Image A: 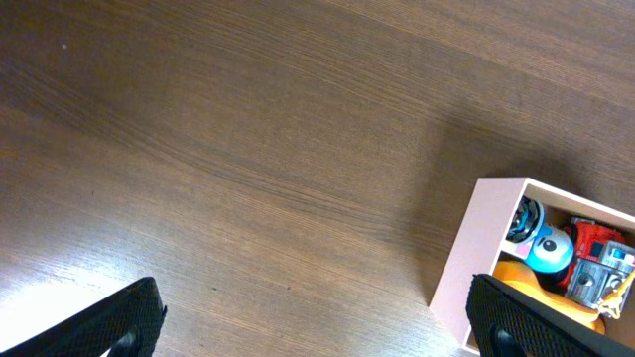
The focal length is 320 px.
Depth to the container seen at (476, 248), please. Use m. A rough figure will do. Approx. 0.37 metres
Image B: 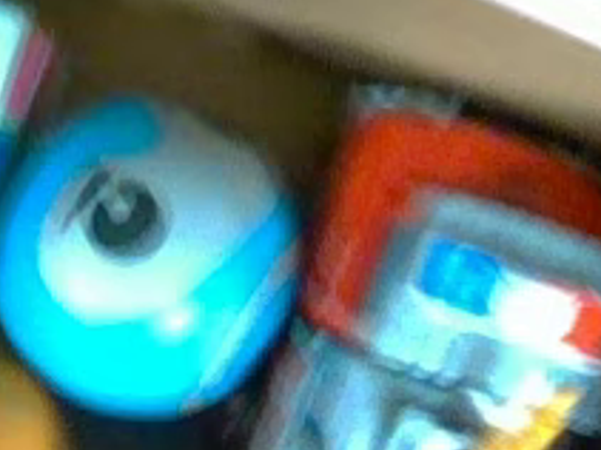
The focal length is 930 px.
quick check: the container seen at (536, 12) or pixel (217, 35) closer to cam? The container seen at (536, 12)
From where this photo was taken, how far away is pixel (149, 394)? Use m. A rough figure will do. Approx. 0.17 metres
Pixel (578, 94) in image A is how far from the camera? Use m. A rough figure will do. Approx. 0.43 metres
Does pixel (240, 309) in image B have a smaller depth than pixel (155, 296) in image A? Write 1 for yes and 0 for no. 0
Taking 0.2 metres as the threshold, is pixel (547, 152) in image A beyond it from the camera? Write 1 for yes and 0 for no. 1
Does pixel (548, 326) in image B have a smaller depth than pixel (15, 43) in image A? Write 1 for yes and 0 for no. 1
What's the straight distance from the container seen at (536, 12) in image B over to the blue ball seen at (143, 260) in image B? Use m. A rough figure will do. Approx. 0.08 metres
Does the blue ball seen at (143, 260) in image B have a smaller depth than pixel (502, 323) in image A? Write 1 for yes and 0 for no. 0
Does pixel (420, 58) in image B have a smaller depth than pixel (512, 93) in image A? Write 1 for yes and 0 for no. 1
